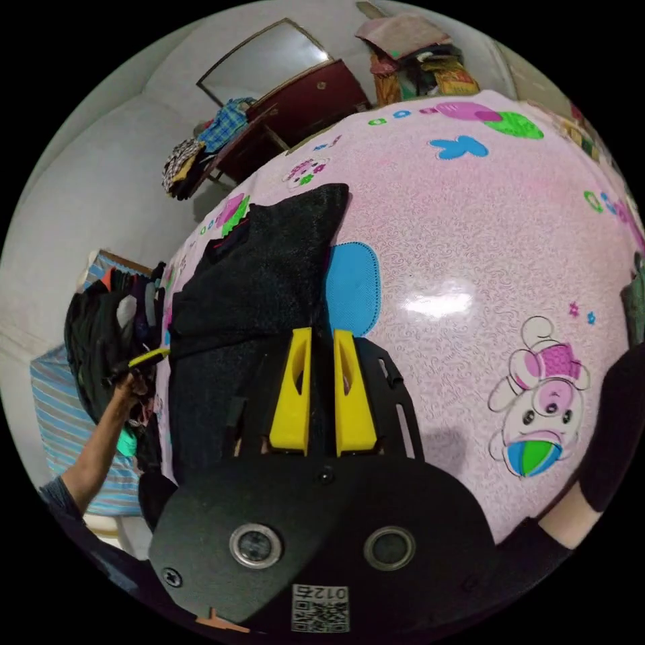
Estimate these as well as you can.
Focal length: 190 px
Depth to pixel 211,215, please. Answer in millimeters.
677 millimeters
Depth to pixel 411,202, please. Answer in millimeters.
200 millimeters
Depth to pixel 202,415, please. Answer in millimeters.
311 millimeters
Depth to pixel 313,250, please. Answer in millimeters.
238 millimeters
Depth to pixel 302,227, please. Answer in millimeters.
263 millimeters
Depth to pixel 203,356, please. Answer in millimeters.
354 millimeters
